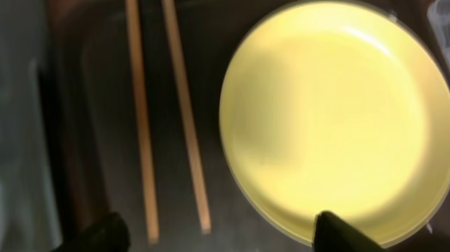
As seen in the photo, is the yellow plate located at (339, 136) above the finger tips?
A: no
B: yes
B
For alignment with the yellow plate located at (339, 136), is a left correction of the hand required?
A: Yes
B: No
B
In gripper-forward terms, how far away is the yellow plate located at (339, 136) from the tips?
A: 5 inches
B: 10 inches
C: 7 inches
A
